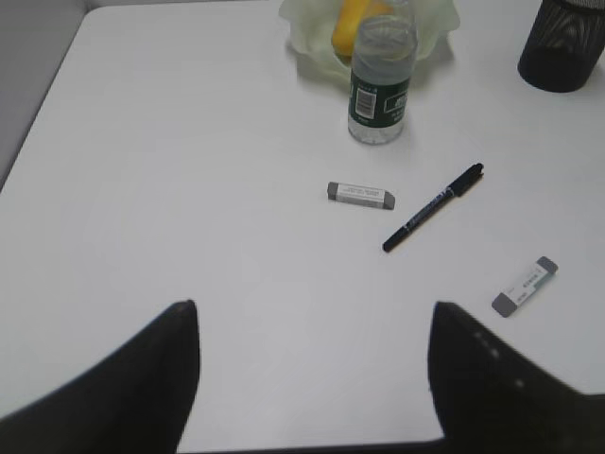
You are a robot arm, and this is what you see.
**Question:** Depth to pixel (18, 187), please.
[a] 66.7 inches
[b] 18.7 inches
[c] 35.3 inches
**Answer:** b

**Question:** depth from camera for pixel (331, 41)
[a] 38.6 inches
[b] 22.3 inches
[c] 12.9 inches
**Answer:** b

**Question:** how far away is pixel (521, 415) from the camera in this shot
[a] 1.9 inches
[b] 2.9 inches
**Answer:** b

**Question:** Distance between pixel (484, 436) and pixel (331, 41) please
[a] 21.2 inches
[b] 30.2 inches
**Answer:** a

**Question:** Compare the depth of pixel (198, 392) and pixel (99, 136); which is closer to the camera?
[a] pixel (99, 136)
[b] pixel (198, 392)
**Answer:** b

